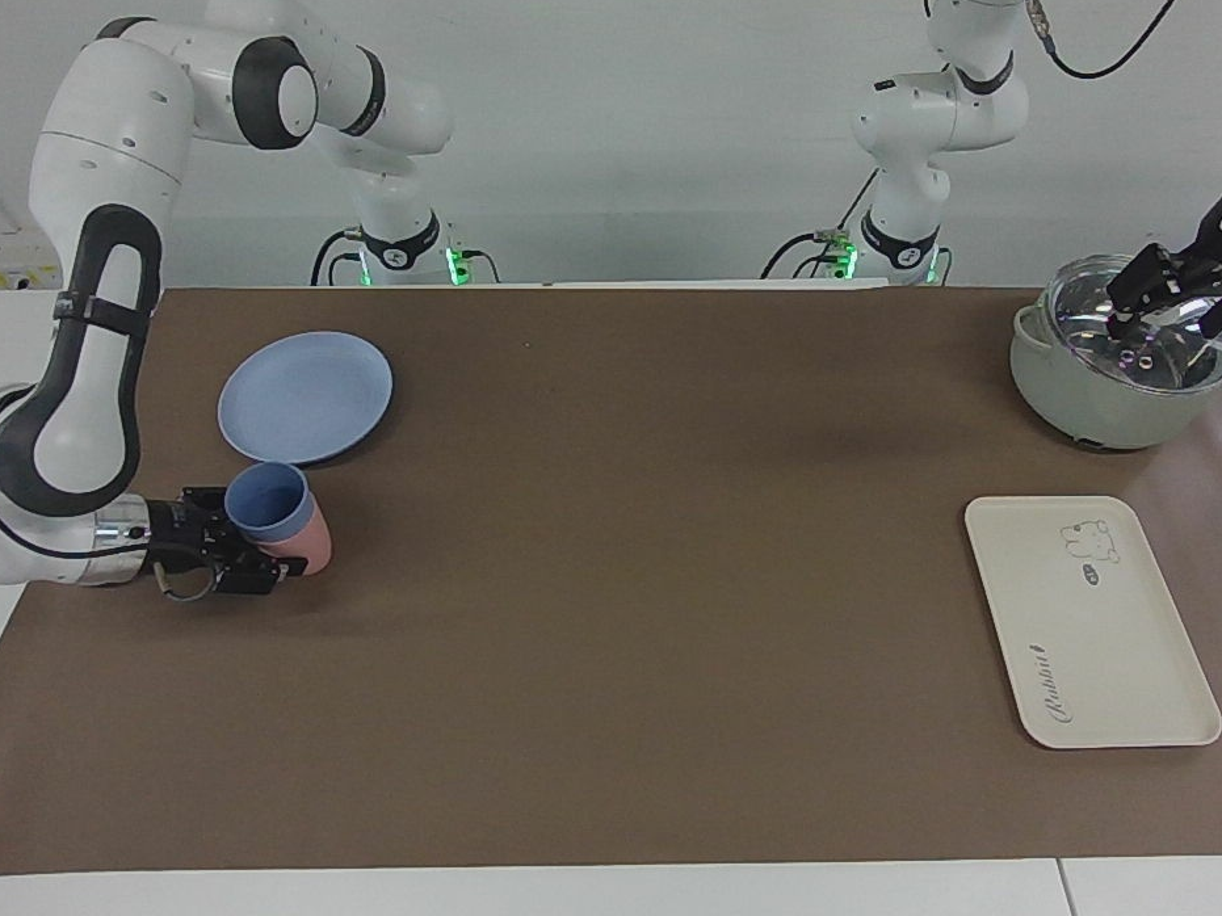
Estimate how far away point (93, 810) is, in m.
0.805
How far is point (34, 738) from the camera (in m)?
0.842
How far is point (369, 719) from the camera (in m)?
0.860
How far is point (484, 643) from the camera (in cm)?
91.3
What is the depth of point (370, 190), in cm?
118.5
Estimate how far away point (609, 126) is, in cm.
170.1
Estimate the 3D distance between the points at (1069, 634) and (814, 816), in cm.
37.0
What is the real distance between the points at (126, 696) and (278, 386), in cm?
43.0
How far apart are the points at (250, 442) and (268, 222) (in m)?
1.015
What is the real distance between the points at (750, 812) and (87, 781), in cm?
67.4
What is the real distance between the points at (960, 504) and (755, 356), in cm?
35.0
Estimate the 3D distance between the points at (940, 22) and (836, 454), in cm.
56.8
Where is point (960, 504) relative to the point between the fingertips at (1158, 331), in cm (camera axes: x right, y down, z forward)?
-7.7, 18.1, 28.0
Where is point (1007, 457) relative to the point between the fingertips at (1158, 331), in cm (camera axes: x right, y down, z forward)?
0.4, 12.2, 32.8
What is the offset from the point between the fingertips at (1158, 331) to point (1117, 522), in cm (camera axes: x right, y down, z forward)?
11.9, 20.3, 27.3
